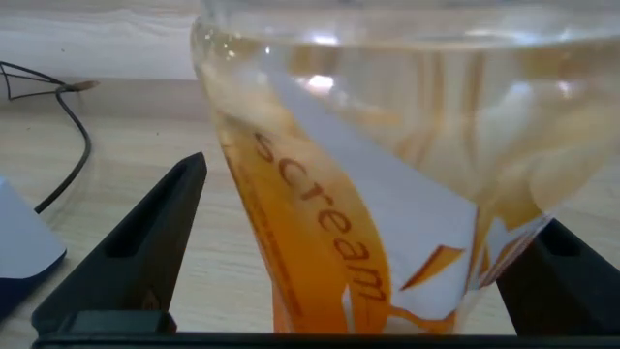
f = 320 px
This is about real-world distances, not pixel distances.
[request] Could you work out the distance between the spot at (217, 320) and the spot at (200, 321)?
[reply] ~1.0cm
[request] Depth comparison between the spot at (71, 198) and the spot at (217, 320): which is farther?
[reply] the spot at (71, 198)
[request] Depth to the spot at (16, 280), please.
[reply] ~17.9cm
[request] What's the range from the camera to the spot at (102, 225)?
[reply] ~24.0cm
[request] What's the distance to the spot at (200, 321) from the camera position?
[reply] ~17.3cm
[request] Which is the closer of the two, the spot at (188, 283) or the spot at (571, 206)?
[reply] the spot at (188, 283)
[request] Quick check: how far is the spot at (571, 206) from the spot at (71, 198)?
[reply] ~39.4cm
[request] How far is the spot at (188, 283) from the spot at (16, 280)?
[reply] ~9.3cm
